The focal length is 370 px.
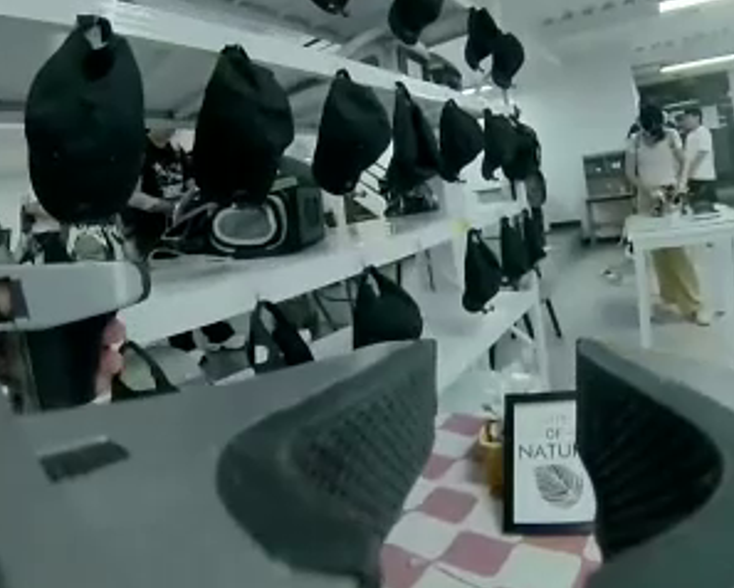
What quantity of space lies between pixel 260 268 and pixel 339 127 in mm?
307

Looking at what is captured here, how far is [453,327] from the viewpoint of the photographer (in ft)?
4.546

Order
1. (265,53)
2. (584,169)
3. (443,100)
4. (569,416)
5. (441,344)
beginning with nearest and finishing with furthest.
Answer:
(569,416) → (265,53) → (443,100) → (441,344) → (584,169)

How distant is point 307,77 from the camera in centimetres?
70.9

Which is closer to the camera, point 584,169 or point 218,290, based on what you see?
point 218,290

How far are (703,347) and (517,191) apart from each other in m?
1.458

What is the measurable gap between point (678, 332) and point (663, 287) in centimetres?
41.1

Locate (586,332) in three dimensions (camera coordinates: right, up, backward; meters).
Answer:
(1.407, -0.337, -2.250)

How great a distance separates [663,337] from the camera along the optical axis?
1856 mm

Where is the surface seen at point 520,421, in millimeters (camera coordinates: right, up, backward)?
(216, -204, -550)

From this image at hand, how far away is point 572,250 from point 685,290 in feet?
7.822

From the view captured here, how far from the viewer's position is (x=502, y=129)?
3.776ft

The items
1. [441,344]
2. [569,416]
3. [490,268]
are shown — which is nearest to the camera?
[569,416]

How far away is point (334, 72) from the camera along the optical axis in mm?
704

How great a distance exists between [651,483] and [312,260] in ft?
2.326

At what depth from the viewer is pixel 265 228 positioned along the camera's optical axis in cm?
90.1

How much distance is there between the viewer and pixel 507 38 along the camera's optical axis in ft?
3.841

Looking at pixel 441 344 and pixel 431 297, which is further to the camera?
pixel 431 297

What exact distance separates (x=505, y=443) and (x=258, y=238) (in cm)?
67.6

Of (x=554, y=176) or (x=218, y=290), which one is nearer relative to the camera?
(x=218, y=290)

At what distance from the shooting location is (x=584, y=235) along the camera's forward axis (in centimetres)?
428.6

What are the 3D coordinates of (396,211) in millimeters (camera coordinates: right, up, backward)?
(122, 361, -1655)

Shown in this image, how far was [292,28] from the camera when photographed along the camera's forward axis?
1263 millimetres
